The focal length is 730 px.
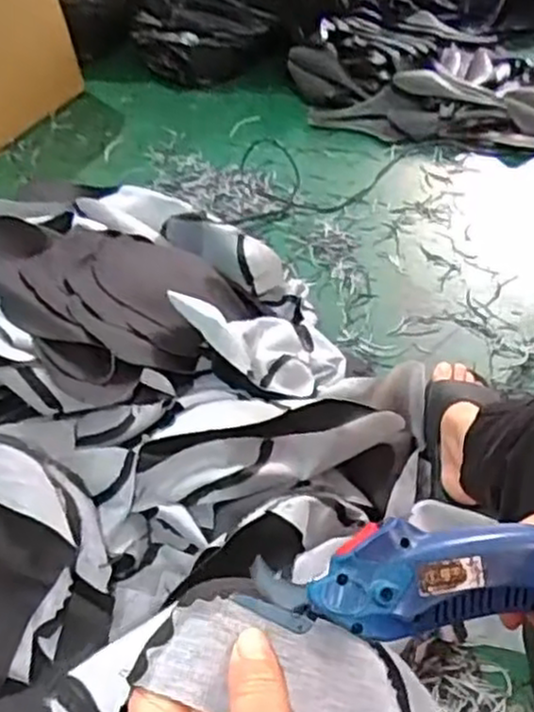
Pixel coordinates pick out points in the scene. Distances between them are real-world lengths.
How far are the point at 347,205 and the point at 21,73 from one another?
2.080 ft

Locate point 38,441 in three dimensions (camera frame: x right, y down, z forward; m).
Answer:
(-0.235, 0.095, 0.793)

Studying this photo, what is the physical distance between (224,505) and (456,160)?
35.10 inches

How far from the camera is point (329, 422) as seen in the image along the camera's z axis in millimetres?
841

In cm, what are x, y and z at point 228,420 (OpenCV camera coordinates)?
(-4.0, 7.6, 83.4)

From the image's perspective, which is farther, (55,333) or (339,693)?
(55,333)

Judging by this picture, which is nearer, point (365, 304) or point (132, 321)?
point (132, 321)

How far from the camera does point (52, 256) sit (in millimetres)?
895

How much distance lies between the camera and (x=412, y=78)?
4.723 feet

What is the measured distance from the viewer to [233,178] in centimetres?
139.1

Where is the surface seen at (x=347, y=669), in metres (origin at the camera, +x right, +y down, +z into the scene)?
(0.037, 0.147, 0.321)

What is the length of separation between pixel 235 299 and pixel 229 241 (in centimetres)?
8.1

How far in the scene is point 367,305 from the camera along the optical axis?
1164 mm

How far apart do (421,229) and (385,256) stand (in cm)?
9.3

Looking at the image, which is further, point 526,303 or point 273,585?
point 526,303

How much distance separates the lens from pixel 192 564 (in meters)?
0.77

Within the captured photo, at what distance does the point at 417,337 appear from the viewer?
43.70 inches

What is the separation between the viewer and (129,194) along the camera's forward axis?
124.9 cm

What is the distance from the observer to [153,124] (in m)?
1.53

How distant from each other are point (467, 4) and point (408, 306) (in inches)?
35.07

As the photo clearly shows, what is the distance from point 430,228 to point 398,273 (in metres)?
0.12

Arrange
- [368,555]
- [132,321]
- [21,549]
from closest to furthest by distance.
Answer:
[368,555]
[21,549]
[132,321]

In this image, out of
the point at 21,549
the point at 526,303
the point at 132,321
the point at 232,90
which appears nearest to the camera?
the point at 21,549
